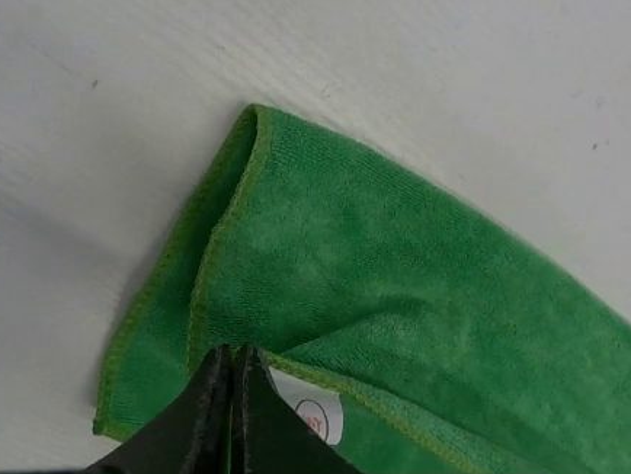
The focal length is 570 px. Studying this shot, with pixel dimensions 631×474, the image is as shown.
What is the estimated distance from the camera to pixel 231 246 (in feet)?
0.656

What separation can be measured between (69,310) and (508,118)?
18.2 cm

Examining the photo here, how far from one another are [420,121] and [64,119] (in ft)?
0.415

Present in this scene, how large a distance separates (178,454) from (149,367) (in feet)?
0.439

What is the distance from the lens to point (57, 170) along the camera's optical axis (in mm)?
177

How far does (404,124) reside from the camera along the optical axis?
216 millimetres

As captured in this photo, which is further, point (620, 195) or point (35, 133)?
point (620, 195)

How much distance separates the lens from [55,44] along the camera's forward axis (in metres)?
0.167

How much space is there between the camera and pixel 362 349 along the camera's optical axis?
0.755 ft

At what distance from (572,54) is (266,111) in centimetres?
12.8

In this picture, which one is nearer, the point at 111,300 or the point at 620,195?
the point at 111,300

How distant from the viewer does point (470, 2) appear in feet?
0.697

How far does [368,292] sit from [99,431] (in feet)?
0.375

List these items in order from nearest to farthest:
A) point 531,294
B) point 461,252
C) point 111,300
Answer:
point 111,300
point 461,252
point 531,294

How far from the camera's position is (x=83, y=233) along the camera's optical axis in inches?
7.27

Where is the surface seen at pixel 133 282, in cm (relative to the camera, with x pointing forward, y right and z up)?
(19.5, -6.5, -1.6)

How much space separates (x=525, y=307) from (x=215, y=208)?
0.487 ft

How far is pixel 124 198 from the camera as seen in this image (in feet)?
0.613

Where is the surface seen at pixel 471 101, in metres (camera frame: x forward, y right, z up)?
(0.224, 0.059, 0.052)

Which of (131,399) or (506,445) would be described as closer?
(131,399)

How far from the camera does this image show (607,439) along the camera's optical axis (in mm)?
299

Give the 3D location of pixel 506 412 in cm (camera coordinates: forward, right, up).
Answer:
(26.8, 8.9, -8.2)

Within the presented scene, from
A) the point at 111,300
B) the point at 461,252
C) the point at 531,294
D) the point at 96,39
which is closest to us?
the point at 96,39
